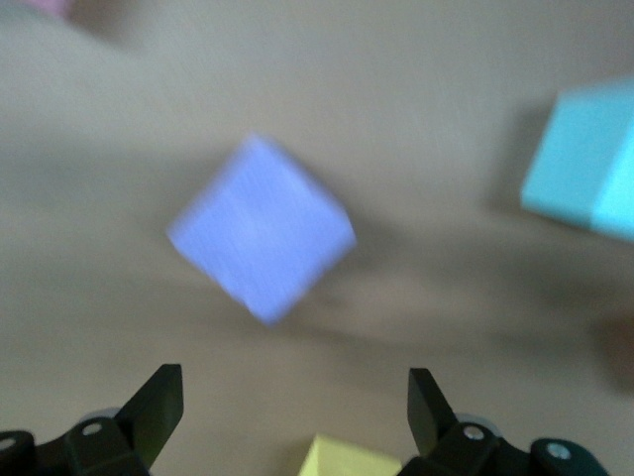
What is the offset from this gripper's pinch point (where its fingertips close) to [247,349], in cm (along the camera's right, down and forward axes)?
(-3.6, 0.6, 8.0)

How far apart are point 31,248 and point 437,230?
24.1 centimetres

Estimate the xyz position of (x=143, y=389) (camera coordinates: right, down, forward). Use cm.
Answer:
(-5.9, 4.9, 12.7)

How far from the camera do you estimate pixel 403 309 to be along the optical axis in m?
0.238

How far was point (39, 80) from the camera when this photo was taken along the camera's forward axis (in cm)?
20.3

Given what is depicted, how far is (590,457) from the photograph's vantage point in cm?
9.5

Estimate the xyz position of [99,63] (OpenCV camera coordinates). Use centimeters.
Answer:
(-11.7, -9.4, 20.1)

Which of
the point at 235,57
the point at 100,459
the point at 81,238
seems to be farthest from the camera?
the point at 81,238

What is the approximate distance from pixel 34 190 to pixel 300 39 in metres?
0.173

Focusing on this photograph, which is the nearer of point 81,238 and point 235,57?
point 235,57

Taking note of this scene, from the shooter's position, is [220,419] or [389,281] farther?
[220,419]

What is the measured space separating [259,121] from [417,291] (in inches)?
5.34

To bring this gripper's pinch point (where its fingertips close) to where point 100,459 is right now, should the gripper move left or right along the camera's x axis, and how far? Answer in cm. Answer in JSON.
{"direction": "left", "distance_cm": 4.0}

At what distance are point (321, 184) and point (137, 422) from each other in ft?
0.479

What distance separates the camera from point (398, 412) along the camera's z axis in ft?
0.843

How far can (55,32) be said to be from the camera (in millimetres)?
198

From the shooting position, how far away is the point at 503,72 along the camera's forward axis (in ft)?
0.666

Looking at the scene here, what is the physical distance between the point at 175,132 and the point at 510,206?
7.65 inches

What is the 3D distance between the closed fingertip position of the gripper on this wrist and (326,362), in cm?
8.5

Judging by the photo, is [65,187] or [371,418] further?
[371,418]

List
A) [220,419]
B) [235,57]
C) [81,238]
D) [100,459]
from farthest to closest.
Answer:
[220,419] → [81,238] → [235,57] → [100,459]

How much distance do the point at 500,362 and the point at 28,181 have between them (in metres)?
0.307

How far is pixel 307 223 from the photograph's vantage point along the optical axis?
162mm

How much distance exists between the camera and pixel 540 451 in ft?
0.315

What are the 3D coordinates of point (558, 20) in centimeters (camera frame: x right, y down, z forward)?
(12.3, -11.5, 19.7)

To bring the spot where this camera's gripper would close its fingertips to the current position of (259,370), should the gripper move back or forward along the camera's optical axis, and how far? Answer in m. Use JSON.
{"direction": "forward", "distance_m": 0.084}

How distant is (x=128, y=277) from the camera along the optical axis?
23.2 centimetres
